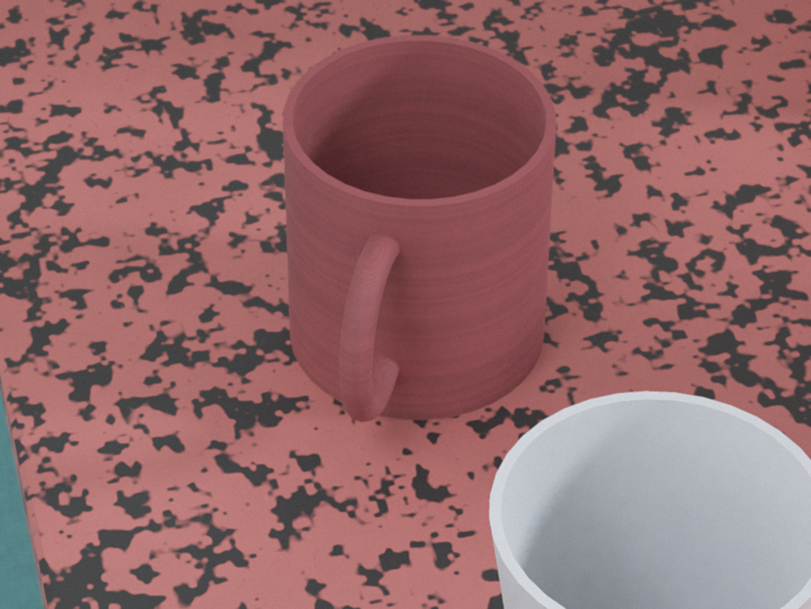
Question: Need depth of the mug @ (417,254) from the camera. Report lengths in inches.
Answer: 30.6 inches or so.

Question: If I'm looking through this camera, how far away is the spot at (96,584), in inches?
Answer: Depth: 30.5 inches.

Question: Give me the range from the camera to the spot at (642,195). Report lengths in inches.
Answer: Approximately 35.7 inches.

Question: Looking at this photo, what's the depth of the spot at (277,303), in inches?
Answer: It's about 34.1 inches away.

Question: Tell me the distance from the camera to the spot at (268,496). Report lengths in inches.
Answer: I'd say 31.5 inches.

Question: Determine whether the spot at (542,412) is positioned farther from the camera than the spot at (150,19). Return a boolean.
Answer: false

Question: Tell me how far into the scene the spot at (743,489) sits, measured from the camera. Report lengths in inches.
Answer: It's 27.6 inches away.

